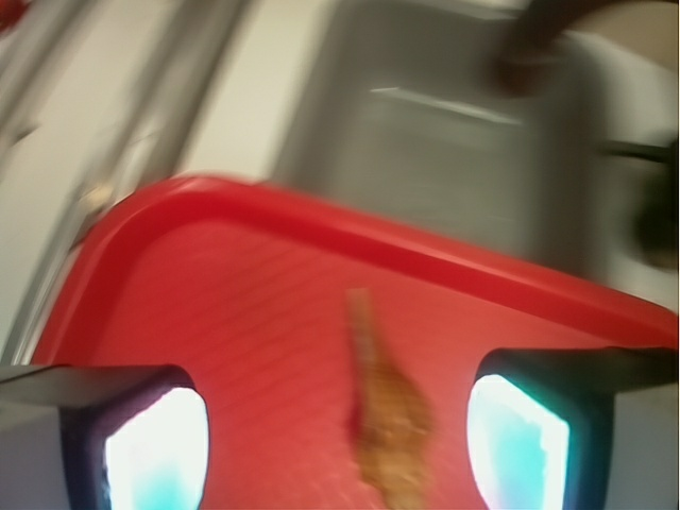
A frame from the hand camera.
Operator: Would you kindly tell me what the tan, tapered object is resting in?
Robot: In the red tray.
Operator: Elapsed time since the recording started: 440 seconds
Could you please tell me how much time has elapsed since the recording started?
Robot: 440 seconds have elapsed since the recording started.
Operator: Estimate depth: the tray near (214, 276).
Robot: ~185mm
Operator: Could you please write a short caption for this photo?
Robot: A blurry close-up from a gripper's camera shows its lit fingers above a bin and the item inside.
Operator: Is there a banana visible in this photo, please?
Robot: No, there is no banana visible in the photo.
